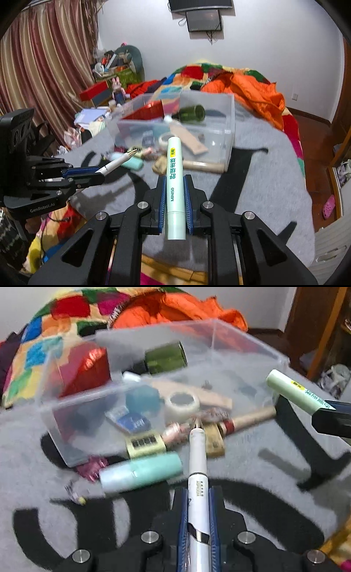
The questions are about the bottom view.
Q1. dist the spot at <204, 442> to the patchwork blanket near <60, 321>? (in cm) Roughly is fine. Spell it out.
A1. seventy-five centimetres

Q2. Tell me the distance between the camera and the mint-green tube near <140, 473>. (in cm) Roughly is fine. Spell it out.
A2. eighteen centimetres

Q3. What is the depth value of the grey mat near <15, 464>? (in cm) Roughly is fine. Spell it out.
A3. twenty centimetres

Q4. Compared with the wooden stick near <254, 417>, is the patchwork blanket near <60, 321> farther from the camera?
A4. yes

Q5. Which is the closer of the two, the spot at <6, 436> or the spot at <204, 442>?
A5. the spot at <204, 442>

Q6. Farther one, the spot at <334, 395> or the spot at <217, 381>?
A6. the spot at <334, 395>

